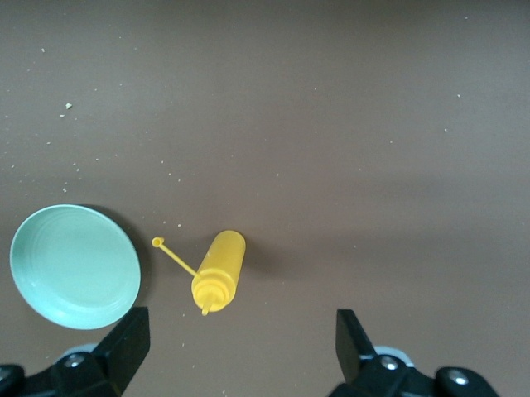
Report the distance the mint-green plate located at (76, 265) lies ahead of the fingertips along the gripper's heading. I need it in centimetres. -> It's 32.4 cm.
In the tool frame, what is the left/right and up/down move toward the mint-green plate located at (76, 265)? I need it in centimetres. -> Move 28.1 cm left and 7.9 cm down.
